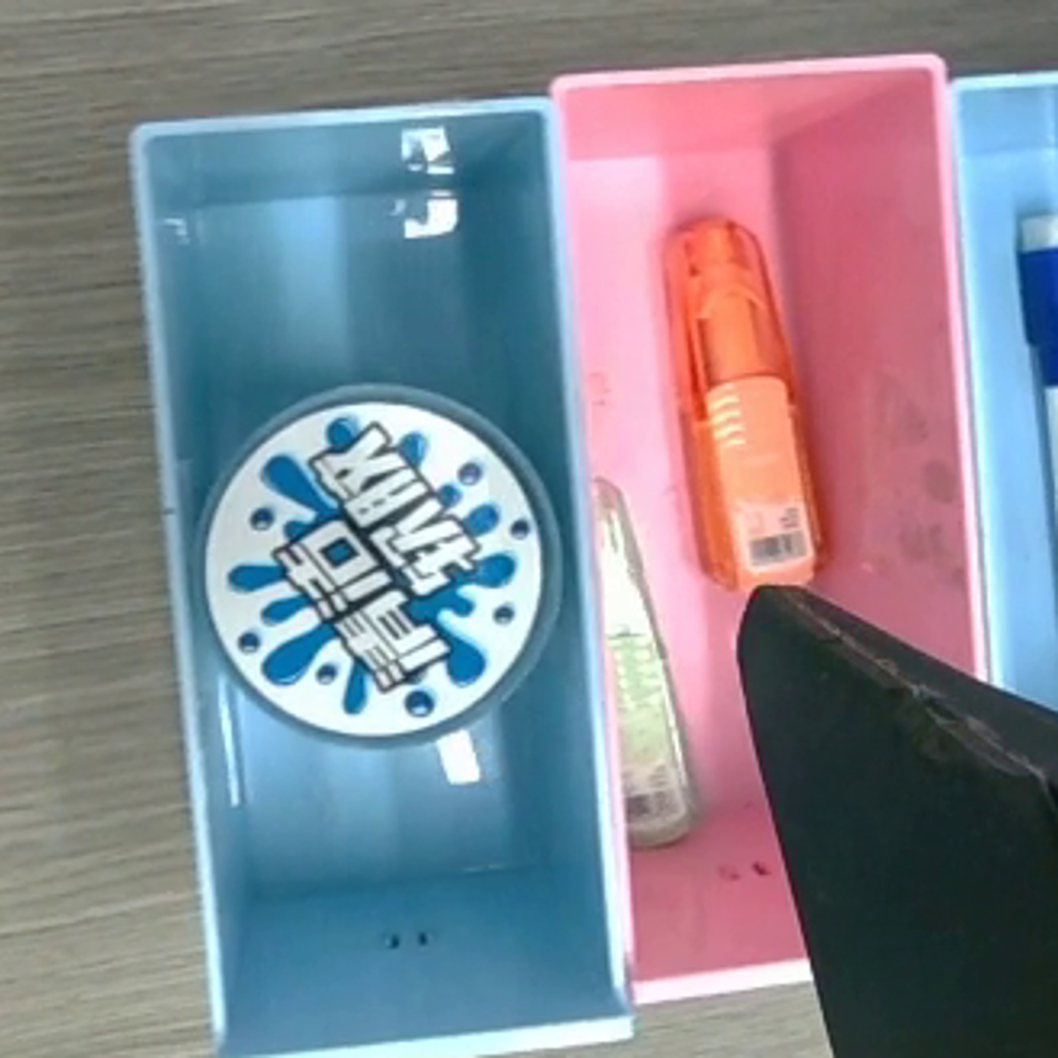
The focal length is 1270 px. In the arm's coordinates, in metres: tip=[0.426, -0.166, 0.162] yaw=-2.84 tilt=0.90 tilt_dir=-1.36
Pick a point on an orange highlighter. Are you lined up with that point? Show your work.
Orange highlighter: pixel (738, 397)
Spot straight below the gripper: (334, 565)
Error right in the picture ≈ 0.096 m
Error up in the picture ≈ 0.033 m
Picture right, in the arm's axes = (cos(yaw), sin(yaw)) = (cos(-2.84), sin(-2.84)) = (-0.955, -0.297)
Picture up, in the arm's axes = (-sin(yaw), cos(yaw)) = (0.297, -0.955)
Move = error right × picture right + error up × picture up = 0.096 × (-0.955, -0.297) + 0.033 × (0.297, -0.955) = (-0.082, -0.060) m
Target = tip + move = (0.426, -0.166) + (-0.082, -0.060) = (0.344, -0.226) m
Distance to move = √((-0.082)² + (-0.060)²) = 0.102 m
Lined up (within 0.02 m)? 0.102 ≥ 0.02, so no
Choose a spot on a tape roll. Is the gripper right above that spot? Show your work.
Tape roll: pixel (374, 557)
Spot straight below the gripper: (334, 565)
Error right in the picture ≈ 0.008 m
Error up in the picture ≈ 0.001 m
Picture right, in the arm's axes = (cos(yaw), sin(yaw)) = (cos(-2.84), sin(-2.84)) = (-0.955, -0.297)
Picture up, in the arm's axes = (-sin(yaw), cos(yaw)) = (0.297, -0.955)
Move = error right × picture right + error up × picture up = 0.008 × (-0.955, -0.297) + 0.001 × (0.297, -0.955) = (-0.007, -0.003) m
Target = tip + move = (0.426, -0.166) + (-0.007, -0.003) = (0.419, -0.169) m
Distance to move = √((-0.007)² + (-0.003)²) = 0.008 m
Lined up (within 0.02 m)? 0.008 < 0.02, so yes
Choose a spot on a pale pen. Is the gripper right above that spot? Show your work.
Pale pen: pixel (641, 686)
Spot straight below the gripper: (334, 565)
Error right in the picture ≈ 0.077 m
Error up in the picture ≈ -0.035 m
Picture right, in the arm's axes = (cos(yaw), sin(yaw)) = (cos(-2.84), sin(-2.84)) = (-0.955, -0.297)
Picture up, in the arm's axes = (-sin(yaw), cos(yaw)) = (0.297, -0.955)
Move = error right × picture right + error up × picture up = 0.077 × (-0.955, -0.297) + (-0.035) × (0.297, -0.955) = (-0.084, 0.011) m
Target = tip + move = (0.426, -0.166) + (-0.084, 0.011) = (0.342, -0.155) m
Distance to move = √((-0.084)² + 0.011²) = 0.085 m
Lined up (within 0.02 m)? 0.085 ≥ 0.02, so no
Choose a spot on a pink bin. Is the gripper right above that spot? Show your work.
Pink bin: pixel (876, 381)
Spot straight below the gripper: (334, 565)
Error right in the picture ≈ 0.117 m
Error up in the picture ≈ 0.035 m
Picture right, in the arm's axes = (cos(yaw), sin(yaw)) = (cos(-2.84), sin(-2.84)) = (-0.955, -0.297)
Picture up, in the arm's axes = (-sin(yaw), cos(yaw)) = (0.297, -0.955)
Move = error right × picture right + error up × picture up = 0.117 × (-0.955, -0.297) + 0.035 × (0.297, -0.955) = (-0.101, -0.068) m
Target = tip + move = (0.426, -0.166) + (-0.101, -0.068) = (0.325, -0.234) m
Distance to move = √((-0.101)² + (-0.068)²) = 0.122 m
Lined up (within 0.02 m)? 0.122 ≥ 0.02, so no
